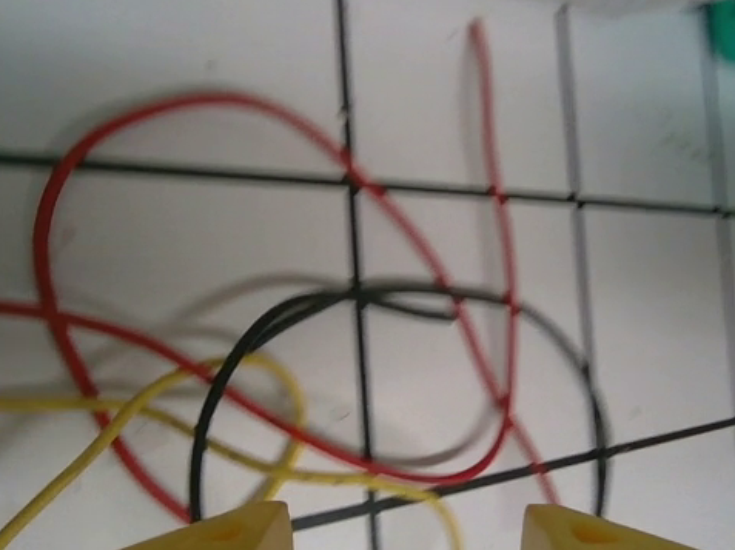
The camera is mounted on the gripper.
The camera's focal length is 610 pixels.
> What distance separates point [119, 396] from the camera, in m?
0.154 meters
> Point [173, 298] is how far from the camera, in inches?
6.4 inches
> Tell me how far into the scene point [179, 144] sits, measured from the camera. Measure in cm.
16.9 centimeters
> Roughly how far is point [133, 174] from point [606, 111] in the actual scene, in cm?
18.9 centimeters
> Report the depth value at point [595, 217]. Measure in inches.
9.6 inches
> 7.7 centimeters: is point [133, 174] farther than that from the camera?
Yes
